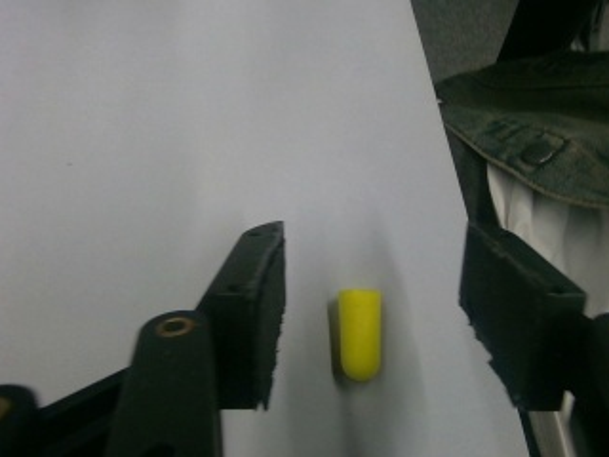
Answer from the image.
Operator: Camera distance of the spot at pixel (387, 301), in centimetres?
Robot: 13 centimetres
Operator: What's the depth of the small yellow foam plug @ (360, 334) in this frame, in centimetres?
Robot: 12 centimetres
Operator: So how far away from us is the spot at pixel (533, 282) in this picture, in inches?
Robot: 3 inches
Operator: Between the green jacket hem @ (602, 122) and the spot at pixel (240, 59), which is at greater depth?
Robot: the green jacket hem @ (602, 122)
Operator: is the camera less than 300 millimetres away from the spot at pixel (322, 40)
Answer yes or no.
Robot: yes
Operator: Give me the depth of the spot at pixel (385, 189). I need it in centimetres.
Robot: 15 centimetres
